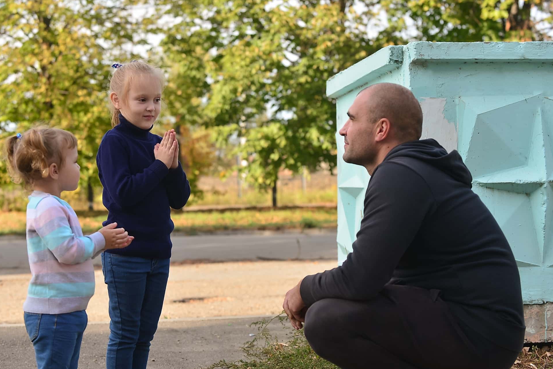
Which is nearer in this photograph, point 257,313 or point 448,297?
point 448,297

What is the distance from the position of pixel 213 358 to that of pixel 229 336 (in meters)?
0.60

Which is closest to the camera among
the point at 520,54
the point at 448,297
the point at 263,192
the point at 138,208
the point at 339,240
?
the point at 448,297

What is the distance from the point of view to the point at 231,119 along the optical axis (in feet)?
57.1

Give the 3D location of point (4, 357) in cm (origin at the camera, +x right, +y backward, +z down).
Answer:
(-184, -406, 117)

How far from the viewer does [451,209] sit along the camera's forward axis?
2.28m

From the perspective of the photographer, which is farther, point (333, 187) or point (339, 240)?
point (333, 187)

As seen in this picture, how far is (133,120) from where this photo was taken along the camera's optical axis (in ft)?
10.0

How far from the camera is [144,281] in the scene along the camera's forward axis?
301cm

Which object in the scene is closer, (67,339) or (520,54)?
(67,339)

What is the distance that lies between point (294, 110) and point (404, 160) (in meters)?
14.3

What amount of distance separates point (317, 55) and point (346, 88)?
37.3 feet

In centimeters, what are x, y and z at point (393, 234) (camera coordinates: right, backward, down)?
(43, -220, 18)

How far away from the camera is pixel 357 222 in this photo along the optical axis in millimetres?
4185

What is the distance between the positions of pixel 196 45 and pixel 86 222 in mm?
5939

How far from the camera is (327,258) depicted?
10099 millimetres

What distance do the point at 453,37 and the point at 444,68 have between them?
12.7m

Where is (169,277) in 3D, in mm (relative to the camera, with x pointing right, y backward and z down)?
(-1506, -8472, 1303)

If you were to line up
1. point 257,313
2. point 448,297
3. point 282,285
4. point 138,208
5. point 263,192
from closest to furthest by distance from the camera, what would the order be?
point 448,297, point 138,208, point 257,313, point 282,285, point 263,192

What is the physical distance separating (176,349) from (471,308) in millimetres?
2569

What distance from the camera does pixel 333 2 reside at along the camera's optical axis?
17.3 meters

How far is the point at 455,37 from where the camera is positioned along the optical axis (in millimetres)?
15320

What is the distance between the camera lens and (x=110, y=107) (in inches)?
128
